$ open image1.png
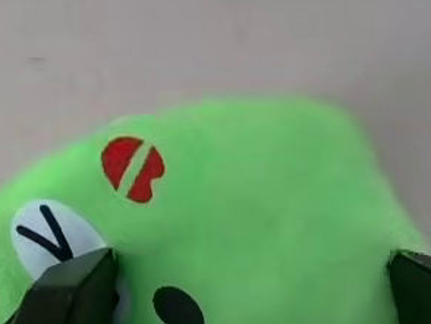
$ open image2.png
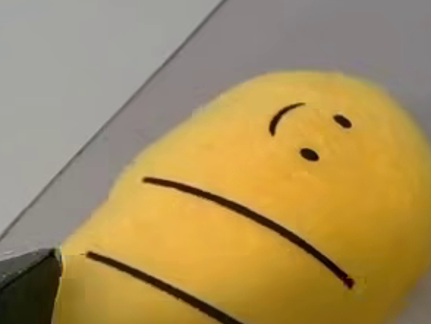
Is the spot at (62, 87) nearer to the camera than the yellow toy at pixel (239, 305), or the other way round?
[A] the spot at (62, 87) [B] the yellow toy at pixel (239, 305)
[B] the yellow toy at pixel (239, 305)
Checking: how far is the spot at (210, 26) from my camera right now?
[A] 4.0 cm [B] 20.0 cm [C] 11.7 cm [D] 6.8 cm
[B] 20.0 cm
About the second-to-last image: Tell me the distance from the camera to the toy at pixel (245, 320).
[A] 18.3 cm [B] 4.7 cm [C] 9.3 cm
[C] 9.3 cm
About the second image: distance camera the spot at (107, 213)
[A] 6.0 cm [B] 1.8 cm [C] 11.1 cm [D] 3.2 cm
[C] 11.1 cm
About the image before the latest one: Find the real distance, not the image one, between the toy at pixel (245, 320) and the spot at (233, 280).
0.7 cm
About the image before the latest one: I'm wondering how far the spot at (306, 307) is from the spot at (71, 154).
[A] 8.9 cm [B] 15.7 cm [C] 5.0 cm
[C] 5.0 cm
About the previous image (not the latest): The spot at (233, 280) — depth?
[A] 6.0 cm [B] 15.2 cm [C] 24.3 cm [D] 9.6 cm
[D] 9.6 cm
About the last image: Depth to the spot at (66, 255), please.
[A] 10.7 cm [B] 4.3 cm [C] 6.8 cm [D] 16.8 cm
[A] 10.7 cm
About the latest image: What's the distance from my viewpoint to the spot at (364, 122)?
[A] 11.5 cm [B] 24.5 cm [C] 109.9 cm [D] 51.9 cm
[A] 11.5 cm
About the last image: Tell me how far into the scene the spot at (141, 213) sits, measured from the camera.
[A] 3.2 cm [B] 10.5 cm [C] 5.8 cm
[B] 10.5 cm
